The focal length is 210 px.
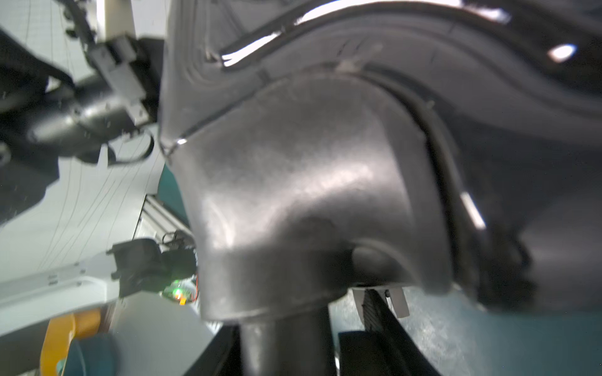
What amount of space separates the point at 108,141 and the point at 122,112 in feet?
0.130

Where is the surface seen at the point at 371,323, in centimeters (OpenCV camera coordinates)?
(2.6, 4.8, 8.0)

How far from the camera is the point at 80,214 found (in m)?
0.518

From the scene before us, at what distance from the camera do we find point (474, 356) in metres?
0.230

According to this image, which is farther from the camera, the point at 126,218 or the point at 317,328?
the point at 126,218

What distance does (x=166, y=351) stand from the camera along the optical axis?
0.516m

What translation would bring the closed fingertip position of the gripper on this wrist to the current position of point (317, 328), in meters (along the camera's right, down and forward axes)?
(0.004, -0.012, -0.033)

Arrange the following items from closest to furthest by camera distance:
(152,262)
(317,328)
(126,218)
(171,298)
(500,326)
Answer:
1. (317,328)
2. (500,326)
3. (152,262)
4. (171,298)
5. (126,218)

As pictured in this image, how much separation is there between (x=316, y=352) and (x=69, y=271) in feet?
1.382

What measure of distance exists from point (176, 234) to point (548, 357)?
63.9 centimetres

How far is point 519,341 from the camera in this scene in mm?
215

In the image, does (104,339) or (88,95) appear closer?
(88,95)

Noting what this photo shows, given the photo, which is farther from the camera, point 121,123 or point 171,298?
point 171,298

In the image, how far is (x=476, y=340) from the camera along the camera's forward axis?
231 millimetres

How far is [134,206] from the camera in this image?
0.606 metres

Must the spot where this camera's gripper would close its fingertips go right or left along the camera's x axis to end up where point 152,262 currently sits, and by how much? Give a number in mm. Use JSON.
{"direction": "left", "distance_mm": 259}

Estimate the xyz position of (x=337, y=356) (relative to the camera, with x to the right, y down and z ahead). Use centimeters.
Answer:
(1.1, 4.9, 6.6)

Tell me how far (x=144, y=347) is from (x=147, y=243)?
38.4cm

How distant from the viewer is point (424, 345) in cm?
25.4

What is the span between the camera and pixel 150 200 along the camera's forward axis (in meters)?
0.609

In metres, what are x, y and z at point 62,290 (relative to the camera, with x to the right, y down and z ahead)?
(-0.334, 0.135, 0.294)

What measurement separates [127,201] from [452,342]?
29.55 inches

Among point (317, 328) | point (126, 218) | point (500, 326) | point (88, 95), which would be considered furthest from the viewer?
point (126, 218)

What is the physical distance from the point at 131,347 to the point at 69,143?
0.669 meters

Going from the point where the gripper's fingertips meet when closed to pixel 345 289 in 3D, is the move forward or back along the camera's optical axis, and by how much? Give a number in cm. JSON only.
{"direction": "back", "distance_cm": 3.1}

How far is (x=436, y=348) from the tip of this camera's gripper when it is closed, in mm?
253

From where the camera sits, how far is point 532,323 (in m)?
0.212
